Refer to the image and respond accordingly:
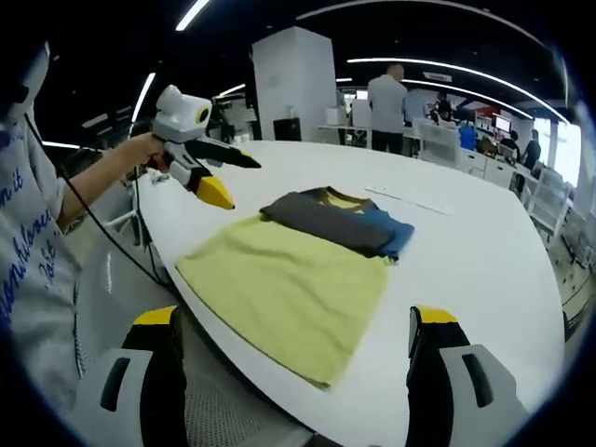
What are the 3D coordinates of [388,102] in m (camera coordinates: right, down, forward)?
(0.952, -1.230, 1.560)

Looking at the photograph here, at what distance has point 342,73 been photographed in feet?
14.960

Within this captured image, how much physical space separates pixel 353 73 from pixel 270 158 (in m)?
5.674

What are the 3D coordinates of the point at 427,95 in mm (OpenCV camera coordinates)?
(3852, -3727, 3807)

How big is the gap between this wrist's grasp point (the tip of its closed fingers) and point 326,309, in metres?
0.151

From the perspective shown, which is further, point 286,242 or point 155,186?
point 155,186

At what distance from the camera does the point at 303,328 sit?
23.8cm

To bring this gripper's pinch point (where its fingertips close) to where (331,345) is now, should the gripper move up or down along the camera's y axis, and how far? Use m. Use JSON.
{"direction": "down", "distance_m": 0.098}

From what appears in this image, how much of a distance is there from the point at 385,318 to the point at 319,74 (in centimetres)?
356.3

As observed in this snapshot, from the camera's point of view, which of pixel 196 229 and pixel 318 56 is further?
pixel 318 56

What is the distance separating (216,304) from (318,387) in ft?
0.653

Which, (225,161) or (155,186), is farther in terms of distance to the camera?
(155,186)

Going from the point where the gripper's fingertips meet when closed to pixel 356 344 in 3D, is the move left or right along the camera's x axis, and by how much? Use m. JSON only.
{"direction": "right", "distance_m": 0.066}

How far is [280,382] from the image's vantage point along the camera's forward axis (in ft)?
0.577

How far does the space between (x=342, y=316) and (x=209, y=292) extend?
21.8cm

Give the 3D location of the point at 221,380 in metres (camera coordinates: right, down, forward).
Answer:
(-0.096, 0.203, 0.182)

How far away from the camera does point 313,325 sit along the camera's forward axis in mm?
240

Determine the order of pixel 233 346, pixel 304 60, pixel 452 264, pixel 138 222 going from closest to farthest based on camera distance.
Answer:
pixel 233 346, pixel 452 264, pixel 138 222, pixel 304 60

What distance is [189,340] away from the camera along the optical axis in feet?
0.780

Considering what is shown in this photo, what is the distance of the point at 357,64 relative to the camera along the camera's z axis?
164.08 inches

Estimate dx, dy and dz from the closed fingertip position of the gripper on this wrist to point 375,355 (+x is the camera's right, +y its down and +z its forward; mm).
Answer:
(89, 108, 63)

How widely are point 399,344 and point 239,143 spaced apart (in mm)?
1805

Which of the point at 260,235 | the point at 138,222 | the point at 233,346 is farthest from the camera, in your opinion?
the point at 138,222

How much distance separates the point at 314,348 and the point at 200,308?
19.0cm

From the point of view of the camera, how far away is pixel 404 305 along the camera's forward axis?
0.244 metres

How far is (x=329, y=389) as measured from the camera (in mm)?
162

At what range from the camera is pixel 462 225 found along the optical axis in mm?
382
